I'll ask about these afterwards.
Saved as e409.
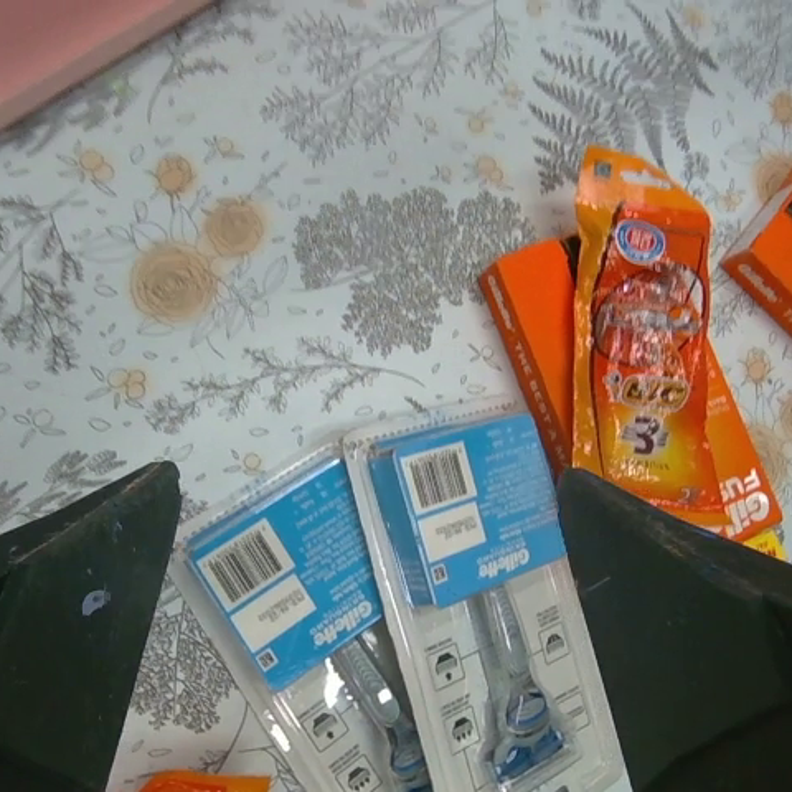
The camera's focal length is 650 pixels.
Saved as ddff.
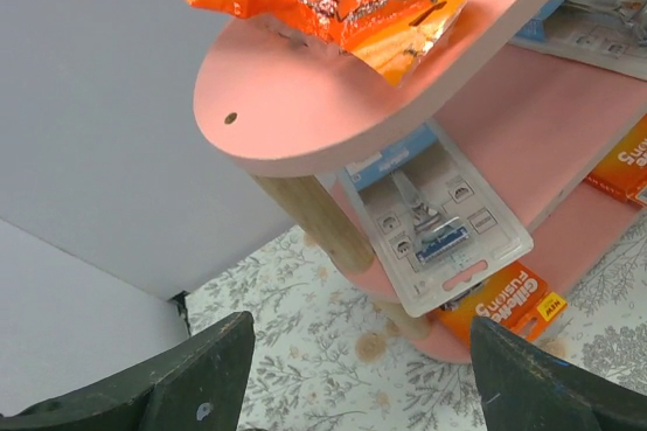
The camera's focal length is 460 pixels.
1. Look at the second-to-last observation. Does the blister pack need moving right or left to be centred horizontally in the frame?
Right.
